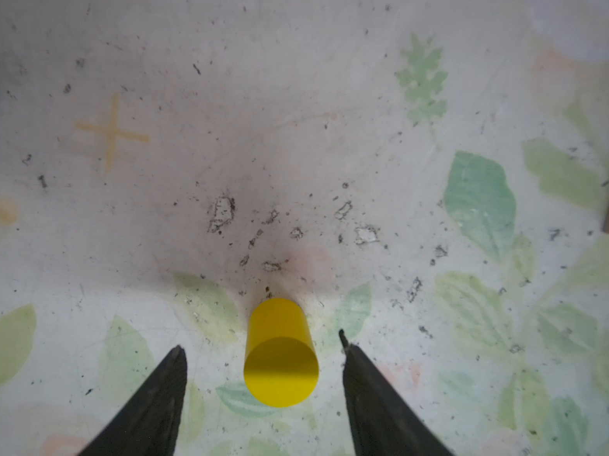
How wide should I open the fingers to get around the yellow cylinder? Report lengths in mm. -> about 27 mm
